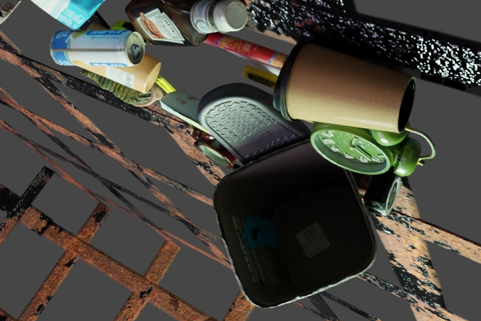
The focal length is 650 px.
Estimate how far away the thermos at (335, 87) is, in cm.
69.6
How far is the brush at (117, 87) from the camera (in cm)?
112.7
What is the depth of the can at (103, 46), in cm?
96.6
